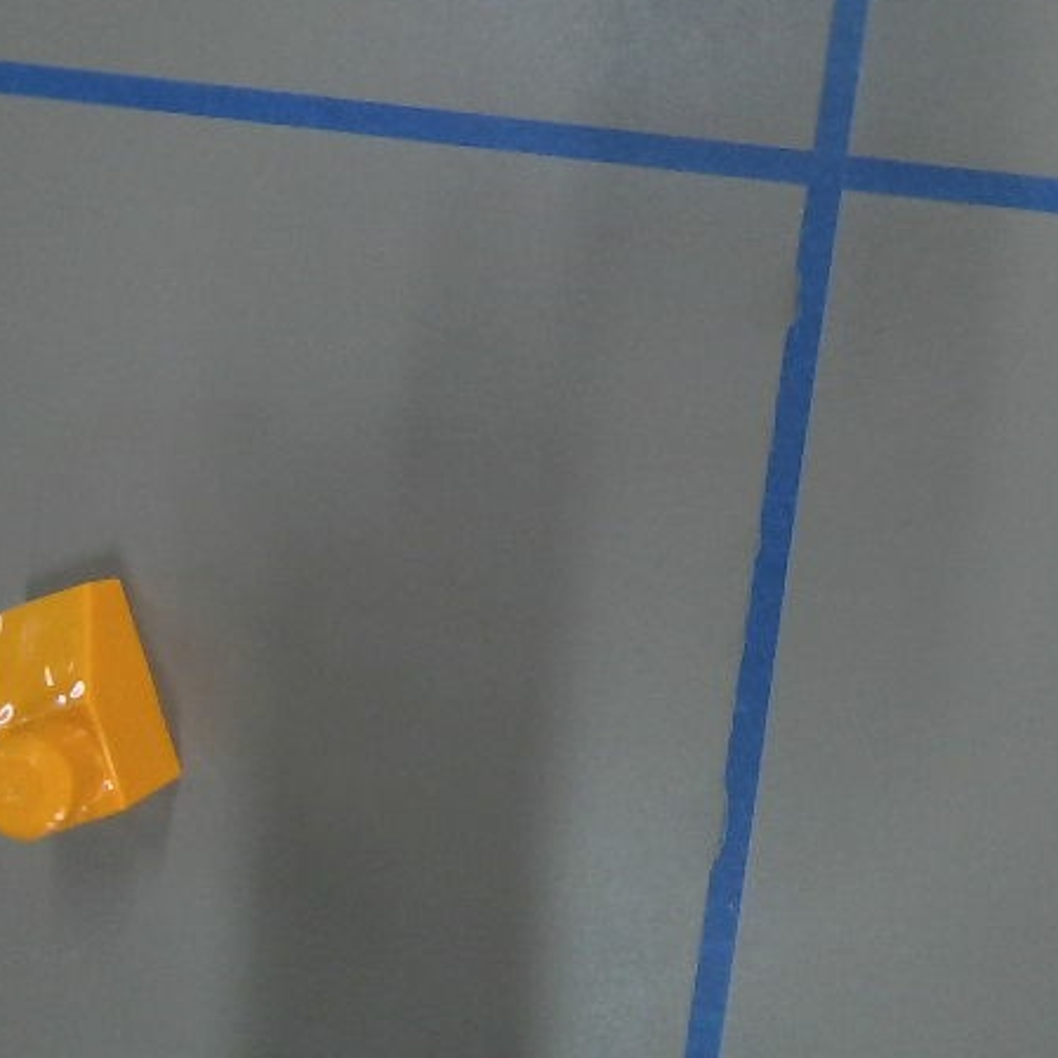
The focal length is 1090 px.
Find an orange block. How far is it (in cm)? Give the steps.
Pixel: (78, 741)
Edges: (22, 606), (90, 822)
Size in pixels = sqrt((90 - 22)^2 + (822 - 606)^2) = 226 px
Actual size ≈ 6.7 cm
Distance = focal length * actual size / size in pixels = 1090 * 6.7 / 226 = 32.3 cm
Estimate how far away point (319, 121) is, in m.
0.33
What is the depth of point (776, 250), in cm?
32.2
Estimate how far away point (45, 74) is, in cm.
33.4
